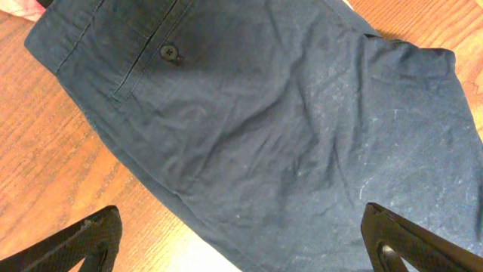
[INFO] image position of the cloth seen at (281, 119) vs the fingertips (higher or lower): higher
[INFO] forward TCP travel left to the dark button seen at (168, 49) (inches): 6.9
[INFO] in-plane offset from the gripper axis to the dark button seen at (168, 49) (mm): left by 69; up by 48
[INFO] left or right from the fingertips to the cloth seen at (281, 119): right
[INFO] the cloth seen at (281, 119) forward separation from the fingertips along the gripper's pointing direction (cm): 16.0
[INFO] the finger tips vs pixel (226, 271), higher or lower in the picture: higher
